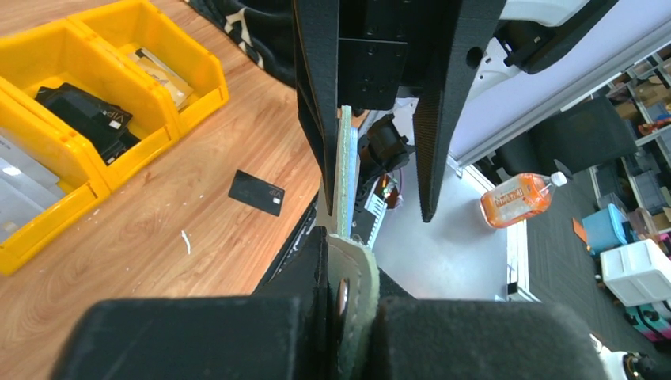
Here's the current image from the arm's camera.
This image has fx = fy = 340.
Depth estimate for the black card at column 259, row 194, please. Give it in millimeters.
542 mm or so.
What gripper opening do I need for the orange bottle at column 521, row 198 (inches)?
Around 4.1 in across.
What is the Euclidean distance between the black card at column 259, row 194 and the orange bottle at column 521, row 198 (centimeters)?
My estimate is 62.3 cm.
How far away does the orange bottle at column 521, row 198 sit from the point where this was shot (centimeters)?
Its depth is about 81.5 cm.
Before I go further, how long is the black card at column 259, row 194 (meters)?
It's about 0.083 m long.
